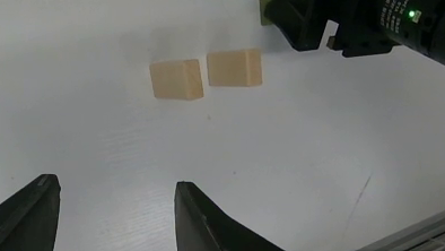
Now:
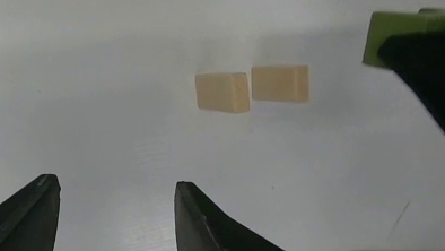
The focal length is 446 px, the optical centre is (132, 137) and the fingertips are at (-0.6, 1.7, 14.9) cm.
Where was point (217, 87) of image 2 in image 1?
[171, 75]
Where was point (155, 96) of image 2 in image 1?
[111, 88]
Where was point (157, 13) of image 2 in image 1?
[107, 3]
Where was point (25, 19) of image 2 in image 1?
out of view
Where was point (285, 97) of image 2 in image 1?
[238, 82]
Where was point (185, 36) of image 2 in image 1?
[137, 26]
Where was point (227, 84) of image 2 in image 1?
[181, 71]
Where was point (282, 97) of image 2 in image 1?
[236, 82]
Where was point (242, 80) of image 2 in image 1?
[194, 67]
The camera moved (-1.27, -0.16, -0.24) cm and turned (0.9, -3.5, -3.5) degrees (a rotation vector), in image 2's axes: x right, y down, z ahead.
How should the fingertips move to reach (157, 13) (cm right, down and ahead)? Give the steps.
Same point in image 1: (107, 3)
Lens distortion: small
Corrected for the turn = (107, 3) rotated by (-0.9, 3.5, 3.5) degrees = (142, 10)
Shift in x = 142 - 157 = -15 px
Pixels from centre = 142 - 132 = 10 px
Depth = (focal length * move right - pixels from centre * move ahead) / shift = (446 * (-1.27) - 10 * (-0.24)) / (-15) = (-566.42 - (-2.4)) / (-15) = -564.02 / (-15) = 37.6 cm
Right of the camera = (x - centre x) * depth / focal length = (157 - 132) * 37.6 / 446 = 2.1 cm
Down from the camera = (y - centre y) * depth / focal length = (13 - 137) * 37.6 / 446 = -10.5 cm
Offset = (right, down, depth) - fingertips = (2.1, -10.5, 37.6) - (-0.6, 1.7, 14.9) = (2.7, -12.2, 22.7) cm
Between the fingers? no
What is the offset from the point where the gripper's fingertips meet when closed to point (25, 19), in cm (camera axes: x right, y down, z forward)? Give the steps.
Same point in image 1: out of view, so can't triangulate
Depth by eye: about 33.4 cm
Right of the camera = (x - centre x) * depth / focal length = (25 - 132) * 33.4 / 446 = -8.0 cm
Down from the camera = (y - centre y) * depth / focal length = (19 - 137) * 33.4 / 446 = -8.8 cm
Offset = (right, down, depth) - fingertips = (-8.0, -8.8, 33.4) - (-0.6, 1.7, 14.9) = (-7.4, -10.5, 18.5) cm
Between the fingers? no
